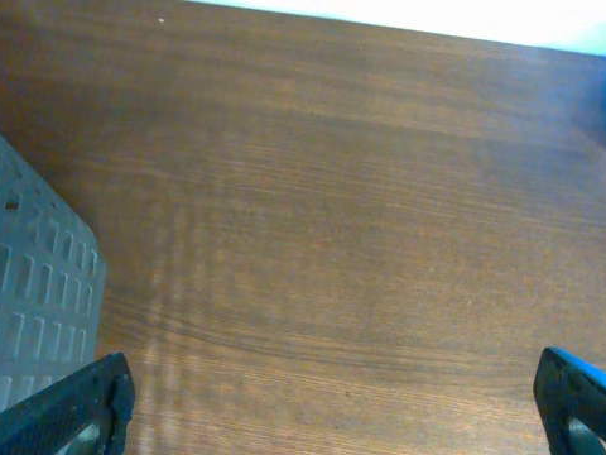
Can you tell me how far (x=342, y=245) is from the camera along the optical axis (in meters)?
0.42

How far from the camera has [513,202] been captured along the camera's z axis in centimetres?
42.9

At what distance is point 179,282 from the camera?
0.42 m

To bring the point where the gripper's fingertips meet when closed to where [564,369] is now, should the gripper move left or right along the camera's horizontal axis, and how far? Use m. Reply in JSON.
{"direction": "right", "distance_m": 0.046}

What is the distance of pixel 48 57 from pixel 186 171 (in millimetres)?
244

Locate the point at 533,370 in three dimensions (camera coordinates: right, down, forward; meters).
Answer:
(0.218, 0.136, 0.368)

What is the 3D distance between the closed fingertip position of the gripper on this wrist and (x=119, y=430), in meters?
0.05

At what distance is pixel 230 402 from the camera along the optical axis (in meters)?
0.38

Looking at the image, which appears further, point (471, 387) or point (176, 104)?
point (176, 104)

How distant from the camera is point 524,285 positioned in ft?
1.30

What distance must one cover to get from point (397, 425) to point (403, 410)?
0.01 m

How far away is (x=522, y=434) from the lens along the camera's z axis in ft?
1.15

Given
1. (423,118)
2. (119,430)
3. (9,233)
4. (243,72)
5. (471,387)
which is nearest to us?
(119,430)

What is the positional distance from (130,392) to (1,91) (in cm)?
55.2

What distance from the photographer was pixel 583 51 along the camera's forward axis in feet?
1.61

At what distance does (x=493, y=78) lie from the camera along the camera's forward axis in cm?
48.7

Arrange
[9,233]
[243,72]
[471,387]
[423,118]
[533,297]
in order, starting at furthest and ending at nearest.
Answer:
[243,72] → [423,118] → [533,297] → [471,387] → [9,233]

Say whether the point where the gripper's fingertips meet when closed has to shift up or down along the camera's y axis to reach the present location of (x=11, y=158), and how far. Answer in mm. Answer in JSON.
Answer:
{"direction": "up", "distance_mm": 79}

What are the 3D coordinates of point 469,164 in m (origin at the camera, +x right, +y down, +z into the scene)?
(0.188, -0.070, 0.447)

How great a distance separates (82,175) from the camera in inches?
18.37

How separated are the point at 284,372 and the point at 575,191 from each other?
1.202 feet

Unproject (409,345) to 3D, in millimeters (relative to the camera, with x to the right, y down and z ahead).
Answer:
(102, 113, 383)

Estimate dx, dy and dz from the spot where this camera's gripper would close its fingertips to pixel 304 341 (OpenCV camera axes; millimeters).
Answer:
(-5, 74, 295)

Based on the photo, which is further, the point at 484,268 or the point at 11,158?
the point at 484,268

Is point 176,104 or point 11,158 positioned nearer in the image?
point 11,158

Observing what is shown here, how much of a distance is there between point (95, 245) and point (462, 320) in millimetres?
360

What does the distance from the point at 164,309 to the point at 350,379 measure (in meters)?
0.19
